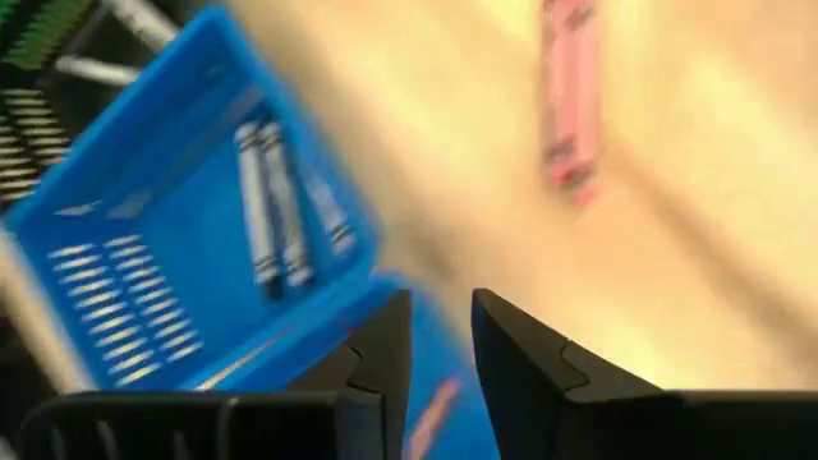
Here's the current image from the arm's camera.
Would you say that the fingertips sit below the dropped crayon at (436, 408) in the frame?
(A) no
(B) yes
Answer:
A
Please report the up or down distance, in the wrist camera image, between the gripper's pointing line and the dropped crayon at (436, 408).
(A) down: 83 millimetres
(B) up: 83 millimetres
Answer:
A
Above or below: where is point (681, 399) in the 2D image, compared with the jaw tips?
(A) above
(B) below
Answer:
B
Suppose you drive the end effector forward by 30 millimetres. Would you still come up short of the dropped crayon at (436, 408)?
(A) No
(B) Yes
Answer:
B
